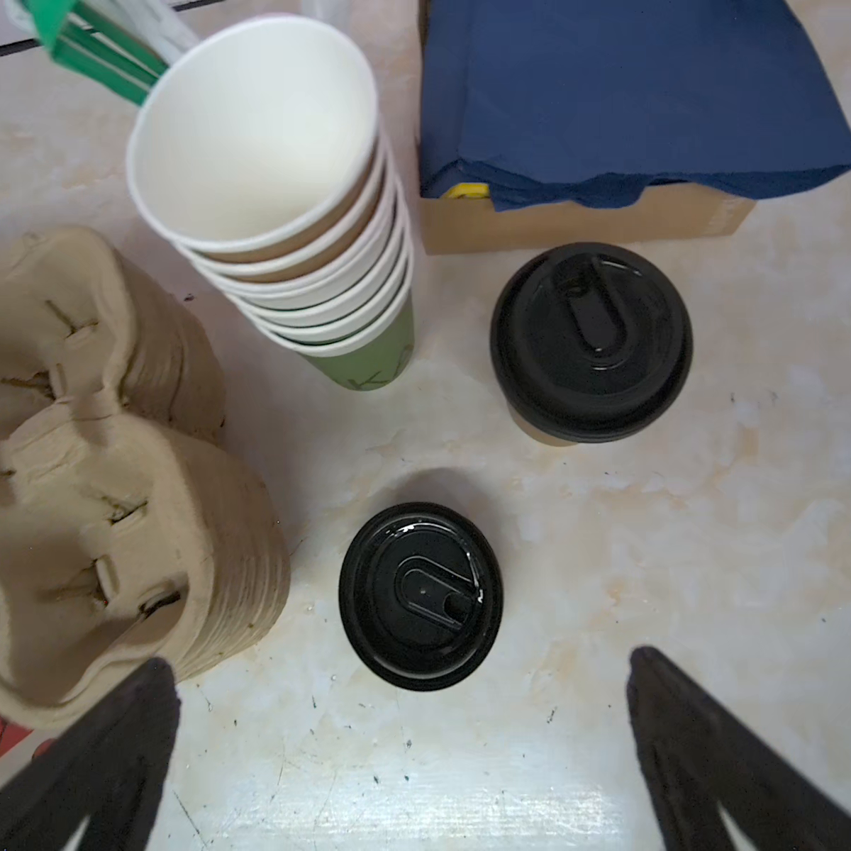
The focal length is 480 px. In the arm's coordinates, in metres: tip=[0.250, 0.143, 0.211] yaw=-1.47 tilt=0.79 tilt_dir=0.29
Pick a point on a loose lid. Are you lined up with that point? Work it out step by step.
Loose lid: at (420, 593)
Going straight down, the gripper lands at: (465, 614)
Error right in the image ≈ -0.026 m
Error up in the image ≈ 0.010 m
Image right, in the arm's axes = (cos(yaw), sin(yaw)) = (cos(-1.47), sin(-1.47)) = (0.101, -0.995)
Image up, in the arm's axes = (-sin(yaw), cos(yaw)) = (0.995, 0.101)
Move = error right × image right + error up × image up = -0.026 × (0.101, -0.995) + 0.010 × (0.995, 0.101) = (0.007, 0.027) m
Goal = tip + move = (0.250, 0.143) + (0.007, 0.027) = (0.257, 0.170) m
Distance to move = √(0.007² + 0.027²) = 0.028 m
Lined up (within 0.02 m)? 0.028 ≥ 0.02, so no
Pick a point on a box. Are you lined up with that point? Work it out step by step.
Box: at (586, 224)
Going straight down, the gripper lands at: (465, 614)
Error right in the image ≈ 0.085 m
Error up in the image ≈ 0.220 m
Image right, in the arm's axes = (cos(yaw), sin(yaw)) = (cos(-1.47), sin(-1.47)) = (0.101, -0.995)
Image up, in the arm's axes = (-sin(yaw), cos(yaw)) = (0.995, 0.101)
Move = error right × image right + error up × image up = 0.085 × (0.101, -0.995) + 0.220 × (0.995, 0.101) = (0.227, -0.062) m
Goal = tip + move = (0.250, 0.143) + (0.227, -0.062) = (0.477, 0.081) m
Distance to move = √(0.227² + (-0.062)²) = 0.235 m
Lined up (within 0.02 m)? 0.235 ≥ 0.02, so no
